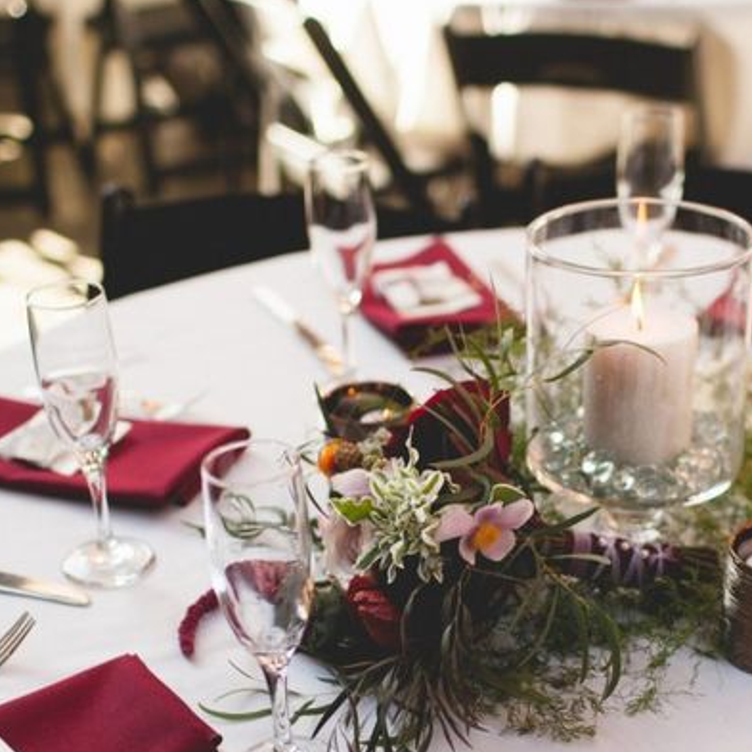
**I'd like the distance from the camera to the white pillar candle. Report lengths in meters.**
1.32 meters.

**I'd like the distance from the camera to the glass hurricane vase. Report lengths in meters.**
1.32 meters.

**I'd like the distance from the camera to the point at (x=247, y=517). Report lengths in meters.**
1.13 meters.

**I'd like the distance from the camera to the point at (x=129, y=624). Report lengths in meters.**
1.32 meters.

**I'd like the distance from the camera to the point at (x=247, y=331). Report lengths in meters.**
1.72 meters.

